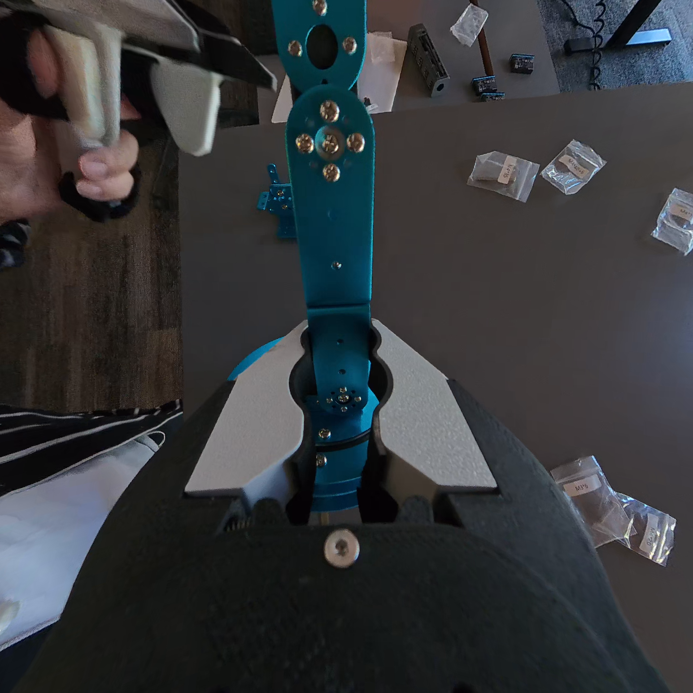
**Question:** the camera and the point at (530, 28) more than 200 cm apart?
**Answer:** Nope.

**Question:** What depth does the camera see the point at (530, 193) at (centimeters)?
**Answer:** Roughly 29.4 cm from the viewpoint.

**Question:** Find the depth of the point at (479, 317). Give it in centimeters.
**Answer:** 27.5 cm, roughly.

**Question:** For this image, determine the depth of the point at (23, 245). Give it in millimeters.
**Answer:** The point at (23, 245) sits about 221 mm away.

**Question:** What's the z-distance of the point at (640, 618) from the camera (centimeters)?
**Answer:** Close to 23.3 cm.

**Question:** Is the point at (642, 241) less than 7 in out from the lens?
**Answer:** Nope.

